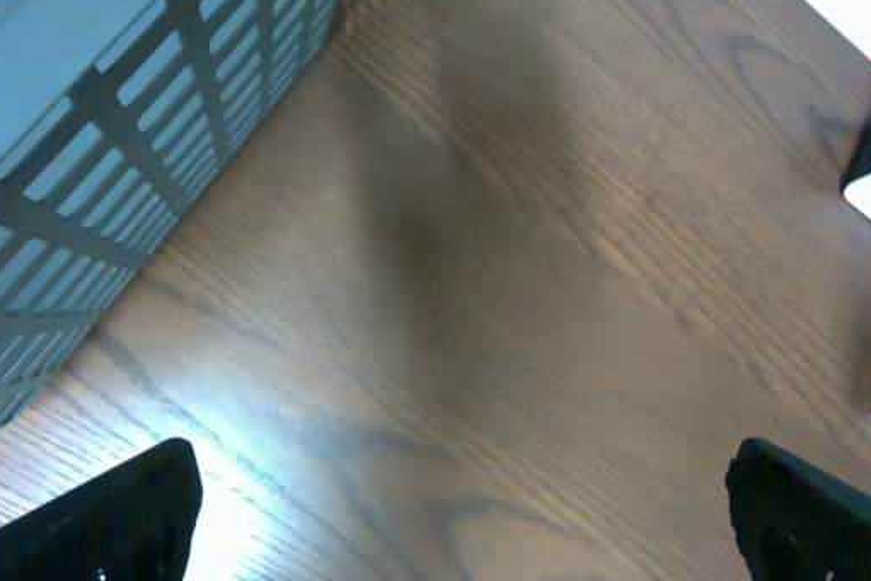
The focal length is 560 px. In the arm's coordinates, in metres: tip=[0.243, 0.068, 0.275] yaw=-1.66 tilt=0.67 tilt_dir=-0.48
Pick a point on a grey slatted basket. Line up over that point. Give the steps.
Grey slatted basket: at (24, 263)
Where the gripper would land: (331, 388)
Gap right in the picture: about -0.115 m
Gap up in the picture: about 0.050 m
Picture right, in the arm's axes = (cos(yaw), sin(yaw)) = (cos(-1.66), sin(-1.66)) = (-0.089, -0.996)
Picture up, in the arm's axes = (-sin(yaw), cos(yaw)) = (0.996, -0.089)
Move = gap right * picture right + gap up * picture up = -0.115 * (-0.089, -0.996) + 0.050 * (0.996, -0.089) = (0.060, 0.110) m
New position = tip + move = (0.243, 0.068) + (0.060, 0.110) = (0.303, 0.178) m
Length of the move = sqrt(0.060^2 + 0.110^2) = 0.125 m
Lined up already (within 0.02 m)? 0.125 >= 0.02, so no
